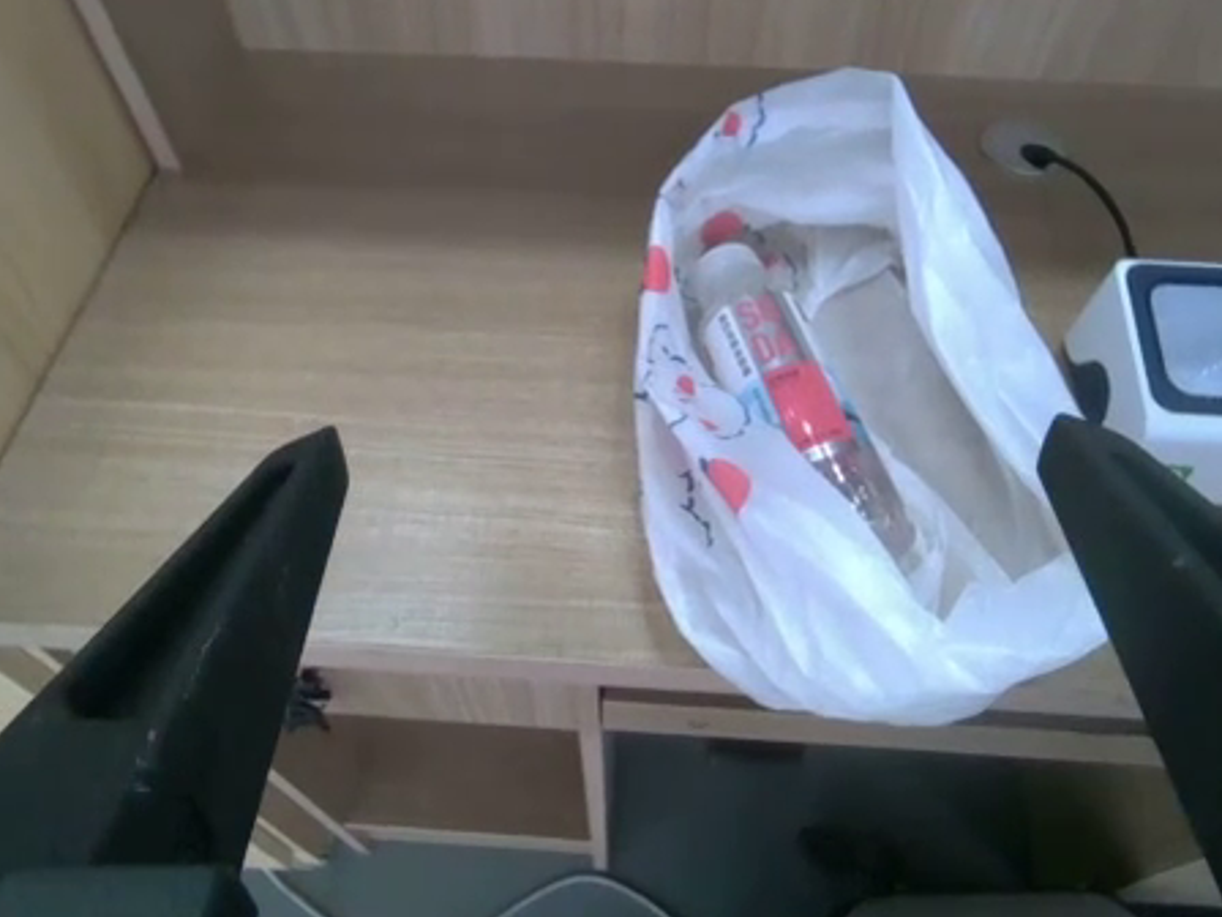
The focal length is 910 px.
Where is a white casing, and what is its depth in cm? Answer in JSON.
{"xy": [1215, 446], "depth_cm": 40.8}
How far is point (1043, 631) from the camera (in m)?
0.332
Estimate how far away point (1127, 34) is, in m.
0.606
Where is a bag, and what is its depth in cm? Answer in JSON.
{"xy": [857, 642], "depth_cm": 32.8}
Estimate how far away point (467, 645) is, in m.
0.400
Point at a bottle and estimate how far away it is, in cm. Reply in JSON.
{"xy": [765, 369], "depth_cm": 42.3}
